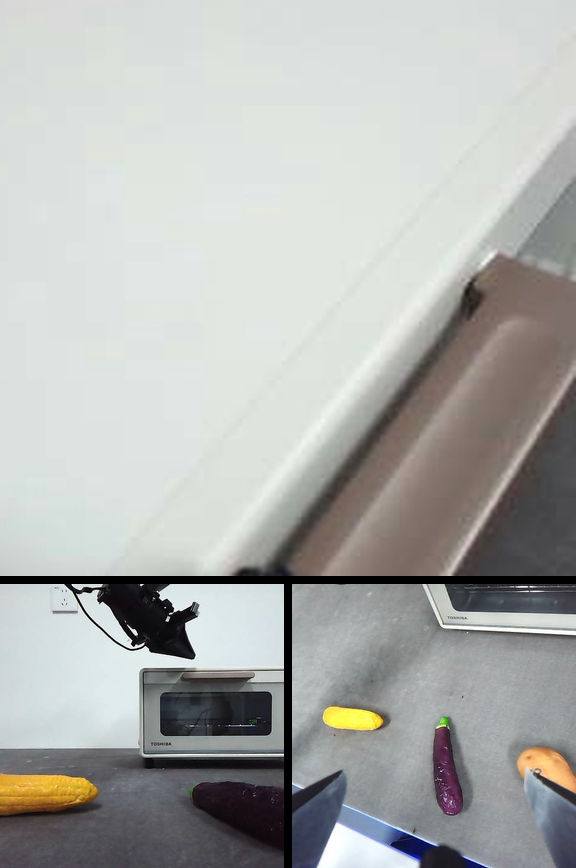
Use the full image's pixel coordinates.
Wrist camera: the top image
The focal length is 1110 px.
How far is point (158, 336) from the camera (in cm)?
18.7
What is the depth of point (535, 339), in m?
0.207
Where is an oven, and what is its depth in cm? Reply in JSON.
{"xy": [74, 234], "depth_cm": 20.3}
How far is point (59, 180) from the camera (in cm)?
21.3
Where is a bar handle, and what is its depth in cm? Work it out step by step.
Position in the image: (452, 457)
Opposite edges: (397, 410), (509, 486)
Size in the image = sqrt((509 - 397)^2 + (486 - 410)^2) = 135 px
Actual size ≈ 2.3 cm
Distance = focal length * actual size / size in the image = 1110 * 2.3 / 135 = 18.9 cm
